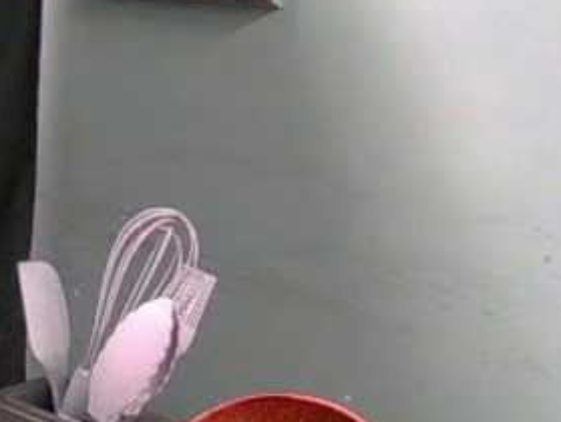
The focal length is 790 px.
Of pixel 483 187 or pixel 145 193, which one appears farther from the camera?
pixel 145 193

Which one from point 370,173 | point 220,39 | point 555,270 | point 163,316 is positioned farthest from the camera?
point 220,39

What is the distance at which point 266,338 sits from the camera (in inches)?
38.30

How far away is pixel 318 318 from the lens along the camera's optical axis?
944 millimetres

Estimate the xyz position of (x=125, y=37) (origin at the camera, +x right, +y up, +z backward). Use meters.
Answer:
(-0.205, 0.230, -1.042)

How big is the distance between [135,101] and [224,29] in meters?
0.16

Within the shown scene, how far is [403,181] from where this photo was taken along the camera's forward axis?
0.90 metres

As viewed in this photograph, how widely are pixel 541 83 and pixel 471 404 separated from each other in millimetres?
350

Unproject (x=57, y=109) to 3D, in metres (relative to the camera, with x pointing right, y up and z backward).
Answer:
(-0.312, 0.142, -1.090)

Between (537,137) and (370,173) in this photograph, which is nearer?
(537,137)

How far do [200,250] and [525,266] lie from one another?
39.1 centimetres

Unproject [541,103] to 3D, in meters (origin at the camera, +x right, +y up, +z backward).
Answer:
(0.267, 0.110, -0.839)

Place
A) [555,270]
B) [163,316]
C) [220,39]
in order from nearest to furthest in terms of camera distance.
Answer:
[163,316] < [555,270] < [220,39]

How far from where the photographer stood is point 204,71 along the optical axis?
3.266ft

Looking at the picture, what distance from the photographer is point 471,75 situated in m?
0.87

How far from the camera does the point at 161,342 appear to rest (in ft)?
1.27

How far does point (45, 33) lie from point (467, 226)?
0.60 m

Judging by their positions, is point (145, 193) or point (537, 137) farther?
point (145, 193)

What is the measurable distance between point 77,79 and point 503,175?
57.7 centimetres

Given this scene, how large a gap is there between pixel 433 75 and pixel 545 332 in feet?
0.98

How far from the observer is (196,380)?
1.01 metres

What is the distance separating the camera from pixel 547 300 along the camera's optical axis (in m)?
0.84

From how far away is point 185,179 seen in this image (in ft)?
3.32
